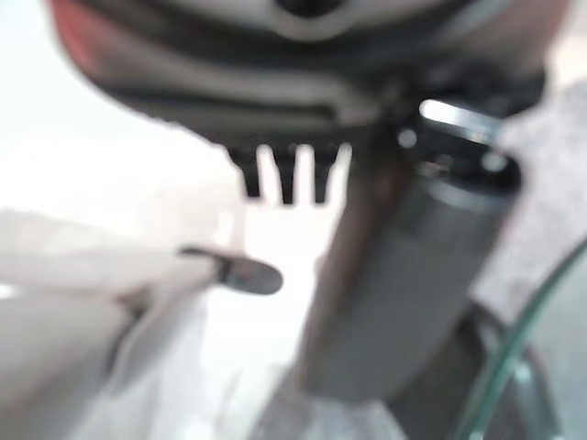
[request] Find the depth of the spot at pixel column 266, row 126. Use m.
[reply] About 0.060 m
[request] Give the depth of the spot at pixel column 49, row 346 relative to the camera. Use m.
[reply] About 0.097 m
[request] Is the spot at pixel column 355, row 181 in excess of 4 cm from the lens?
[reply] Yes
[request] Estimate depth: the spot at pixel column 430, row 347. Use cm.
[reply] About 7.8 cm
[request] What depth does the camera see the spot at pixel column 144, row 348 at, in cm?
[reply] About 16.1 cm
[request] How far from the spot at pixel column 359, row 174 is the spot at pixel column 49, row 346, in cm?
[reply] About 12.1 cm
